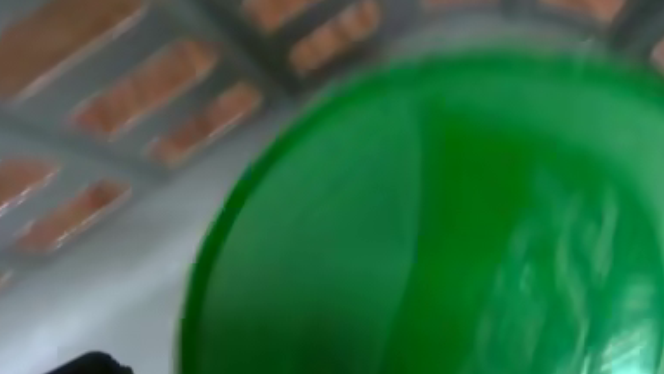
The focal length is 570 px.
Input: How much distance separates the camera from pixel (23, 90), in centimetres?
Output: 9 centimetres.
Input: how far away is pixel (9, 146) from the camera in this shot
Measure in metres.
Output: 0.10 metres.
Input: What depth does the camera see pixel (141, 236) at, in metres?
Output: 0.14 metres.
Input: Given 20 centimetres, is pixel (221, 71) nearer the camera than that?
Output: Yep.
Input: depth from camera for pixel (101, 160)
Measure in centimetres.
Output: 11 centimetres.
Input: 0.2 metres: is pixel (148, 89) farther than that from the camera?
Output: Nope.
